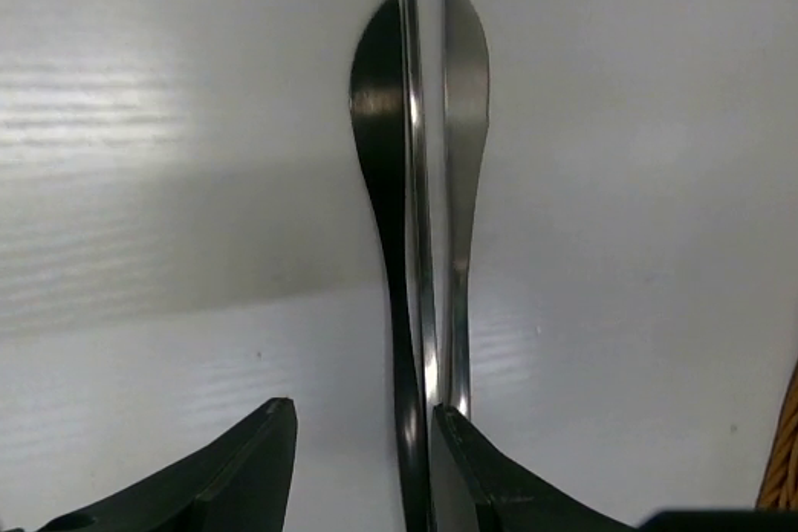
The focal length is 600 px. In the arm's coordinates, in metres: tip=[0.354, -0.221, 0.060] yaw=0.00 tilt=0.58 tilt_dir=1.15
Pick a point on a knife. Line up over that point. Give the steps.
Knife: at (456, 161)
Going straight down, the gripper lands at: (326, 350)
Error right in the image ~ 0.040 m
Error up in the image ~ 0.057 m
Image right, in the arm's axes = (cos(yaw), sin(yaw)) = (cos(0.00), sin(0.00)) = (1.000, 0.000)
Image up, in the arm's axes = (-sin(yaw), cos(yaw)) = (0.000, 1.000)
Move = error right * image right + error up * image up = 0.040 * (1.000, 0.000) + 0.057 * (0.000, 1.000) = (0.040, 0.057) m
Goal = tip + move = (0.354, -0.221) + (0.040, 0.057) = (0.394, -0.164) m
Distance to move = sqrt(0.040**2 + 0.057**2) = 0.070 m
Lined up before moving (within 0.02 m)? 0.070 >= 0.02, so no
